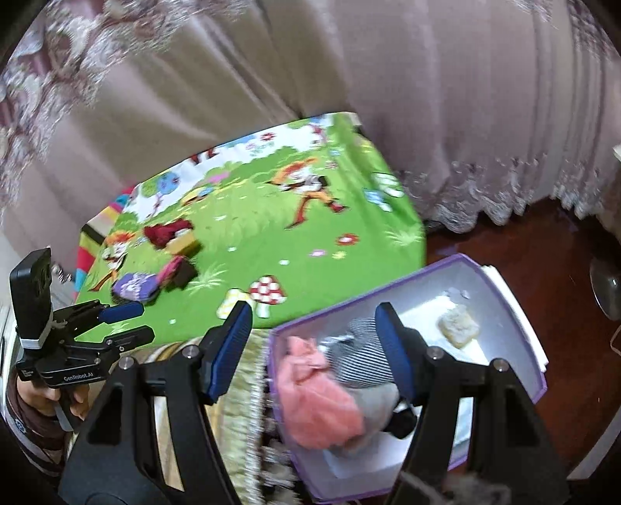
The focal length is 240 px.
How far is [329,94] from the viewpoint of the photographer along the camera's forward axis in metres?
0.623

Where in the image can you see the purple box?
(516, 342)

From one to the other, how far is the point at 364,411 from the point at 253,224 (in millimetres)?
386

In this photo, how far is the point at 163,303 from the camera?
0.384m

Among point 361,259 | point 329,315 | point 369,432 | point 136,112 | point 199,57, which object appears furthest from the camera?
point 136,112

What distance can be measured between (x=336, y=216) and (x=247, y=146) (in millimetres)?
469

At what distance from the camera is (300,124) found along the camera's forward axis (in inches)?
27.91

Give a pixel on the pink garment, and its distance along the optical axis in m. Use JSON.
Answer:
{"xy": [314, 400], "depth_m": 0.234}

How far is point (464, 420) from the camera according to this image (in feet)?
0.682

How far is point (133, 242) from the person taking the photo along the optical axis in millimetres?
578

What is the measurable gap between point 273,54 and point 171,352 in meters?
0.707

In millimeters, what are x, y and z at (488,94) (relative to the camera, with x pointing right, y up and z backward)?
(552, 465, -491)

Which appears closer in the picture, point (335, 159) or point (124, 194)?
point (335, 159)

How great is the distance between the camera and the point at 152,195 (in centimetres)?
72.7

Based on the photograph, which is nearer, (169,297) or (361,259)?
(361,259)

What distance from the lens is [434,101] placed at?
0.566m

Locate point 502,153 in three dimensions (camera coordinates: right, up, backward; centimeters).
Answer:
(71.8, 33.8, -65.3)

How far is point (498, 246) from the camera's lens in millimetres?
927

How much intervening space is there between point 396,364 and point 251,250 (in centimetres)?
37.0
